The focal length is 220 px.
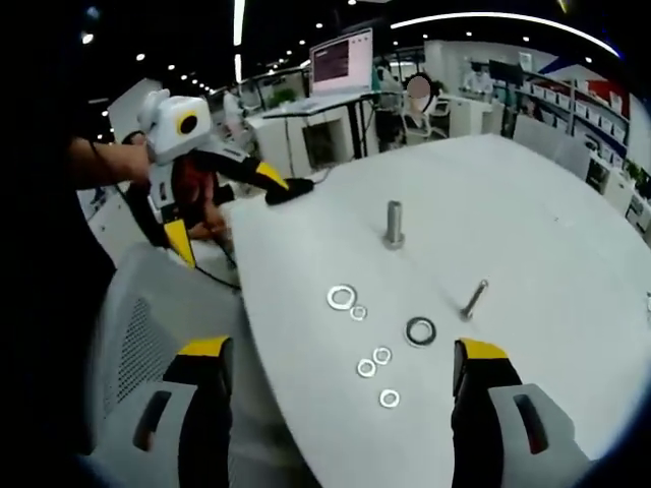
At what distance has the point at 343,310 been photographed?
9.43 inches

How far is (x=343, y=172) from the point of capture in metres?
0.509

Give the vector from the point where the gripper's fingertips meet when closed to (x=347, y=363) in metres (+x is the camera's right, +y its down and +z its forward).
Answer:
(0.010, 0.053, 0.068)

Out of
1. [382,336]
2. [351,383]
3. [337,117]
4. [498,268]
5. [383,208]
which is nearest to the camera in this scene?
[351,383]

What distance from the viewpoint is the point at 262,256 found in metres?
0.330

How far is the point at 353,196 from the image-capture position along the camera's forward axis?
417mm

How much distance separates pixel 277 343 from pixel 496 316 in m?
0.257

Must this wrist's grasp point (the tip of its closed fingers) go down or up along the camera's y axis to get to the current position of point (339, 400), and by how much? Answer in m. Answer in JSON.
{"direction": "down", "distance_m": 0.080}

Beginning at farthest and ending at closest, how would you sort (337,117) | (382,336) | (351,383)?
(337,117), (382,336), (351,383)

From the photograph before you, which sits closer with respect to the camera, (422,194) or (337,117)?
(422,194)

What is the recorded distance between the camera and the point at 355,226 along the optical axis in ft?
1.144

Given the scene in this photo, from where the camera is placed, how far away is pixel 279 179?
0.827 feet

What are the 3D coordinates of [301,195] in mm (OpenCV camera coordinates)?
(-69, -114, 454)

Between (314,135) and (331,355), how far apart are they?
2.250 metres

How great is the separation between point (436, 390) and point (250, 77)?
168.34 inches

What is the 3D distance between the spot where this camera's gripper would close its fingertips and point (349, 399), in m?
0.089

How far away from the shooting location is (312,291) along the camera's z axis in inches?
10.51

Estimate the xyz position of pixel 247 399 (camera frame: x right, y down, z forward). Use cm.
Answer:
(-8.6, 15.2, 16.6)

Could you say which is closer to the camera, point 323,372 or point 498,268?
point 323,372

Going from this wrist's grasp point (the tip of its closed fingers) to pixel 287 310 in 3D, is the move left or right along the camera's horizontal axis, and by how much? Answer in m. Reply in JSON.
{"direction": "left", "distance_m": 0.060}

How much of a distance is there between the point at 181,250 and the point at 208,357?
128 millimetres

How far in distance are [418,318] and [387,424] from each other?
11.7 centimetres

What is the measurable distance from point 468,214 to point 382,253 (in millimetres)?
189

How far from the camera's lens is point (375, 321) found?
8.75 inches

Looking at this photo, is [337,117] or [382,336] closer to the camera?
[382,336]

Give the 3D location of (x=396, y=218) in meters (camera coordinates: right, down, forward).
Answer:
(0.081, -0.039, 0.267)

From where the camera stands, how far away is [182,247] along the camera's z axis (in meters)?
0.160
